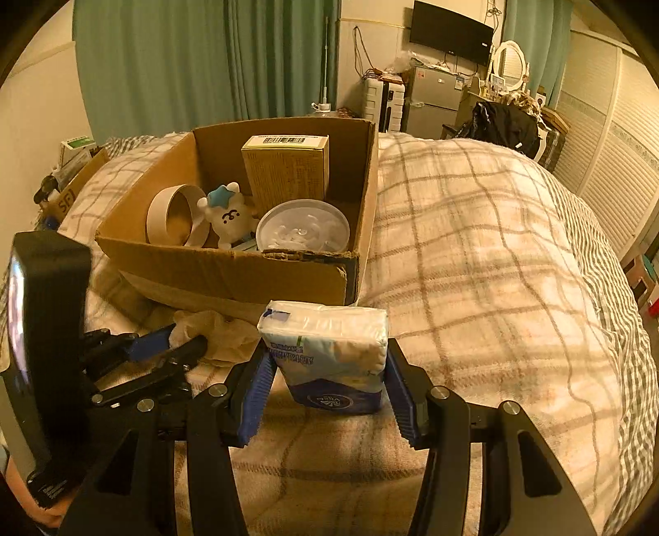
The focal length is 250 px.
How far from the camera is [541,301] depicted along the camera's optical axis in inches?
5.65

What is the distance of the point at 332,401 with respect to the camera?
0.399 ft

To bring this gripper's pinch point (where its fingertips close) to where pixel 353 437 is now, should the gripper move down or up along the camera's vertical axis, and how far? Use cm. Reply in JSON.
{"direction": "down", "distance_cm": 4.8}

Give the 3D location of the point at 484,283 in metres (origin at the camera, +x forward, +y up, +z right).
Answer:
(0.181, -0.005, 0.127)

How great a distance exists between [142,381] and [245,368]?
7.8 cm

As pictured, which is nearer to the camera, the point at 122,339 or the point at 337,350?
the point at 337,350

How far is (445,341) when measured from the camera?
144mm

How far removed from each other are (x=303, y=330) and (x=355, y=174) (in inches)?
8.79

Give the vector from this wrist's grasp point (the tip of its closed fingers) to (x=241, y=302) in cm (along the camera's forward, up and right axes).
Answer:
(2.9, 2.0, -5.8)

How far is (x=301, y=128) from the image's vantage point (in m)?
0.234

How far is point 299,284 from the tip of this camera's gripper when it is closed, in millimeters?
37

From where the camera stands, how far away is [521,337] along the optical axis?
0.123m

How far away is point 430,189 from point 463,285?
0.140 meters

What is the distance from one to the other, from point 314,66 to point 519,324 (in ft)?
7.695

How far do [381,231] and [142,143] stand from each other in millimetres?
667

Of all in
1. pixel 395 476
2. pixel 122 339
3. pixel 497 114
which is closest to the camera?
pixel 395 476

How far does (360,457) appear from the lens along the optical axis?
0.103m

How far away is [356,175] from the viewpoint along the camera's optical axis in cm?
27.1

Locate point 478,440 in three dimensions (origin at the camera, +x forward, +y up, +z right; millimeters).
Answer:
(59, -53, 48)

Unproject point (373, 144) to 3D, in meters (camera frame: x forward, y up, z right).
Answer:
(0.187, 0.109, 0.037)

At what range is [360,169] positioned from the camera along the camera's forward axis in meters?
0.263

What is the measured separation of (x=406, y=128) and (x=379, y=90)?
0.372 metres

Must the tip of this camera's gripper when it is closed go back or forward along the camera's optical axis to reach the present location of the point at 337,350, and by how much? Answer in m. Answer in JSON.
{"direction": "back", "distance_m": 0.034}

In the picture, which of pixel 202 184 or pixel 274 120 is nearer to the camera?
pixel 274 120

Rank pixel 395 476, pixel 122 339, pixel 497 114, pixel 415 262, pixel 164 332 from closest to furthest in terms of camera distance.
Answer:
pixel 395 476 < pixel 122 339 < pixel 164 332 < pixel 415 262 < pixel 497 114

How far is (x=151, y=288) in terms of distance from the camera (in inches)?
6.99

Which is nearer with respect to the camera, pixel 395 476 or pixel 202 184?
pixel 395 476
